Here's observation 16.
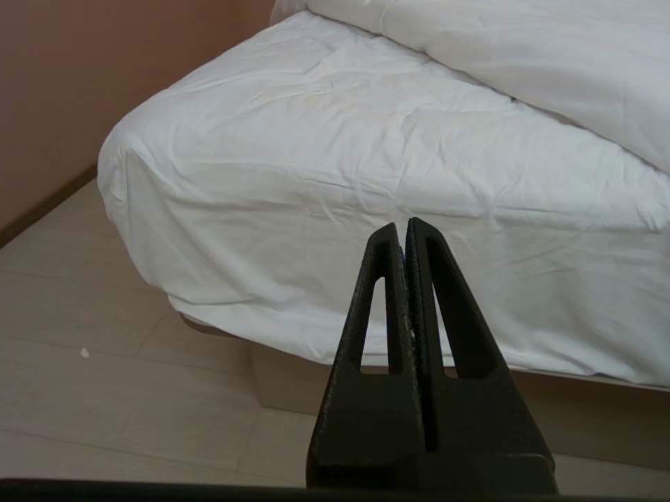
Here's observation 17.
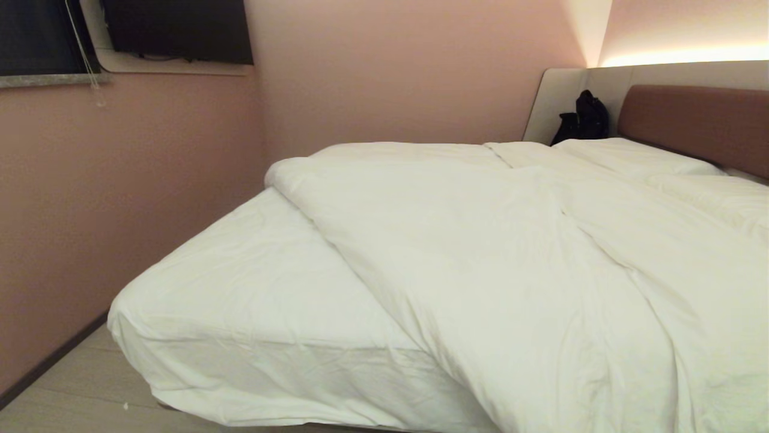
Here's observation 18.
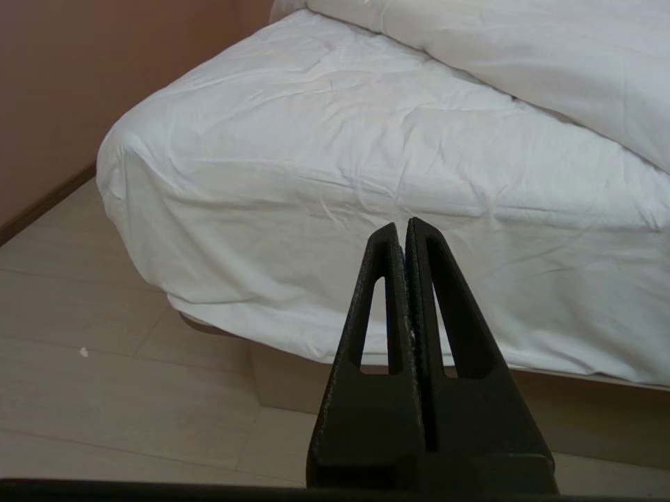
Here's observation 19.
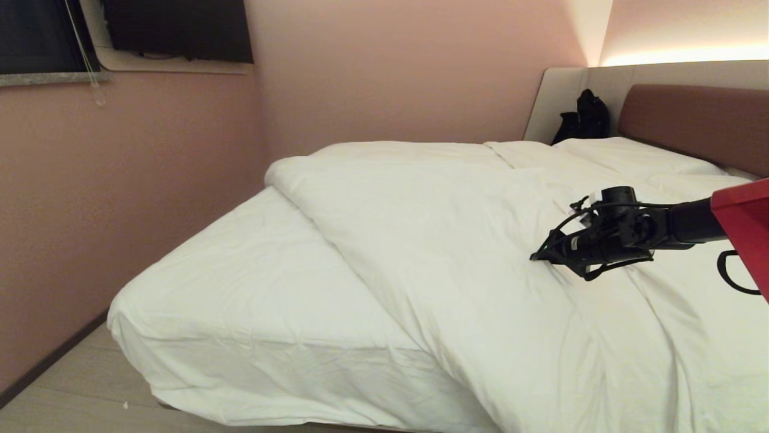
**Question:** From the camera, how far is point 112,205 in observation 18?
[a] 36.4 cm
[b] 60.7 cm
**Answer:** b

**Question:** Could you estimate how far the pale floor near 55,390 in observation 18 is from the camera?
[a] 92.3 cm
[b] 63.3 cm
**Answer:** a

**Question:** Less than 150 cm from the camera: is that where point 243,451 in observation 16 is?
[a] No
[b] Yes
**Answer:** b

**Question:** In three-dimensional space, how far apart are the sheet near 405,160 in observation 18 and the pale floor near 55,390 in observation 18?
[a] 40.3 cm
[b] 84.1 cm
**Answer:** b

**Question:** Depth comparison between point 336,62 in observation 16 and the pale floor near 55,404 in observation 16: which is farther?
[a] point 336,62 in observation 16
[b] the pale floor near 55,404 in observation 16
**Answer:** b

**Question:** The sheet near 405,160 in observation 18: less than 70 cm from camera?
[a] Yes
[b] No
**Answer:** a

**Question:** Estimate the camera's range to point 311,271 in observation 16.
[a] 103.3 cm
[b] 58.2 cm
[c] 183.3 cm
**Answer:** b

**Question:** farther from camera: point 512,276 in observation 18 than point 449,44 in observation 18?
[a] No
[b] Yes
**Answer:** a

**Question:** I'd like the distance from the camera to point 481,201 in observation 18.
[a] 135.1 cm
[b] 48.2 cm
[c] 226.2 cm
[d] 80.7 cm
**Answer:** b

